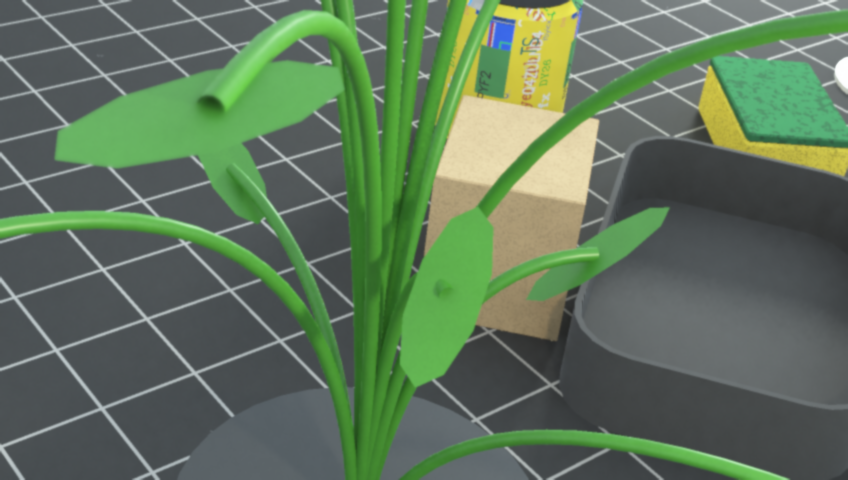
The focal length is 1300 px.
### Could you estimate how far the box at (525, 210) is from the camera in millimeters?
620mm

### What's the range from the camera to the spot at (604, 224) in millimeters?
672mm

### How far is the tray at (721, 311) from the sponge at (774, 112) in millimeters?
172mm

